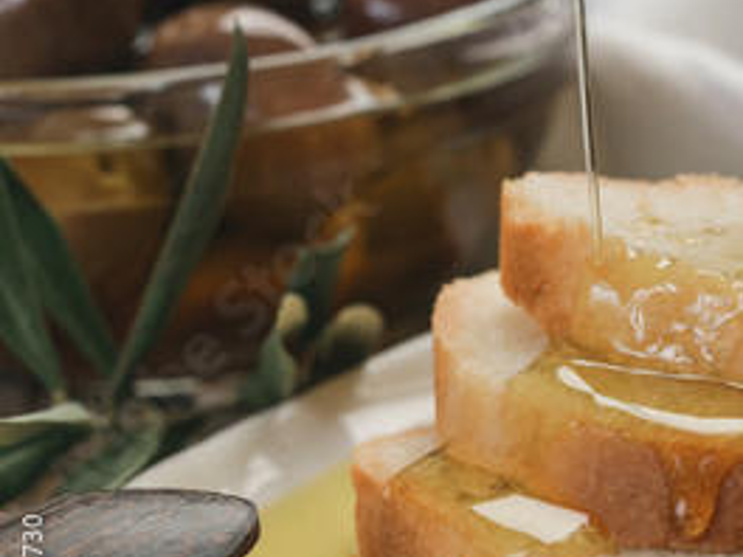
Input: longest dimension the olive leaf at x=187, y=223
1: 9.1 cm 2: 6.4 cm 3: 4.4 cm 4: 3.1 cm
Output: 3
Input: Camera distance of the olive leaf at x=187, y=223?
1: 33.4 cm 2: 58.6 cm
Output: 1
